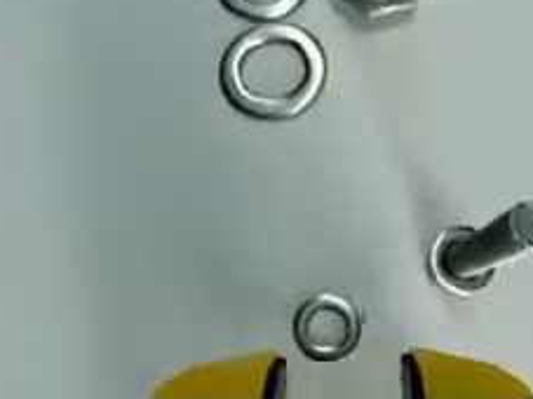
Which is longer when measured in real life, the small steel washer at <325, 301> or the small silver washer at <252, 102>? small silver washer
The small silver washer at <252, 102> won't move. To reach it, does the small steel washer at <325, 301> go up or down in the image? up
